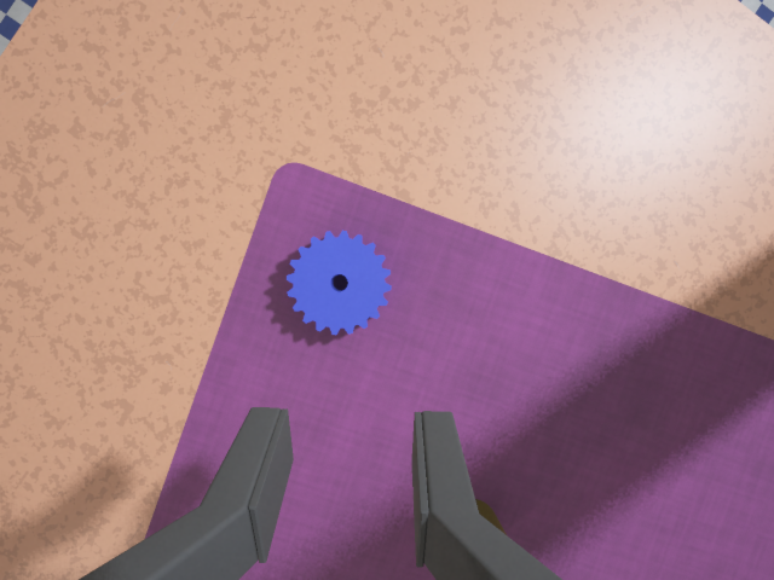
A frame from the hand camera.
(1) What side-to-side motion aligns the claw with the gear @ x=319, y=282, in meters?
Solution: left 0.027 meters
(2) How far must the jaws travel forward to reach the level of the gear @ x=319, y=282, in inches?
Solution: 4.4 inches
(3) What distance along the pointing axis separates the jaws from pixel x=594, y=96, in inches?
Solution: 7.2 inches
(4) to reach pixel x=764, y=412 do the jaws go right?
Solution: yes
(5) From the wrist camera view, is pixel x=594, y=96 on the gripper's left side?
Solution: no
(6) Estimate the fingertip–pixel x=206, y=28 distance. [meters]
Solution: 0.232 meters
